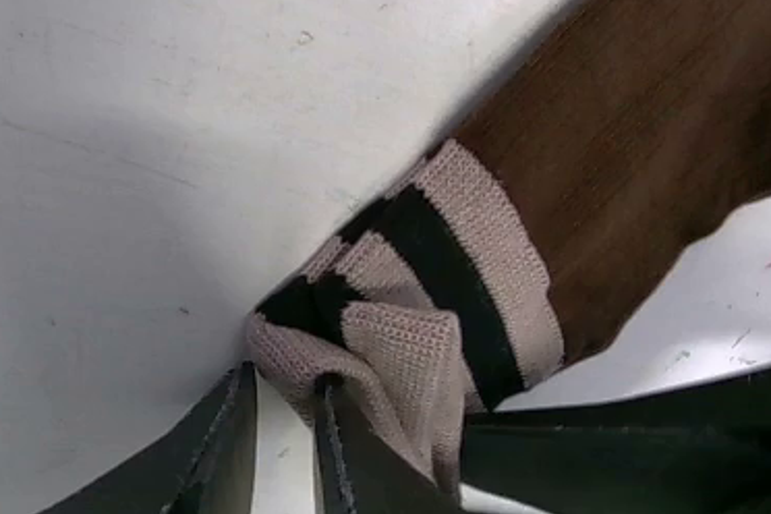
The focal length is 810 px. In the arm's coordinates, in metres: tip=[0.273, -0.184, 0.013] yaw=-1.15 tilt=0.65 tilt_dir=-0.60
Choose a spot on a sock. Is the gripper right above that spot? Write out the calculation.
Sock: pixel (734, 69)
Where the gripper would land: (281, 387)
Error right in the picture ≈ 0.115 m
Error up in the picture ≈ 0.043 m
Picture right, in the arm's axes = (cos(yaw), sin(yaw)) = (cos(-1.15), sin(-1.15)) = (0.408, -0.913)
Picture up, in the arm's axes = (-sin(yaw), cos(yaw)) = (0.913, 0.408)
Move = error right × picture right + error up × picture up = 0.115 × (0.408, -0.913) + 0.043 × (0.913, 0.408) = (0.086, -0.087) m
Target = tip + move = (0.273, -0.184) + (0.086, -0.087) = (0.359, -0.271) m
Distance to move = √(0.086² + (-0.087)²) = 0.122 m
Lined up (within 0.02 m)? 0.122 ≥ 0.02, so no
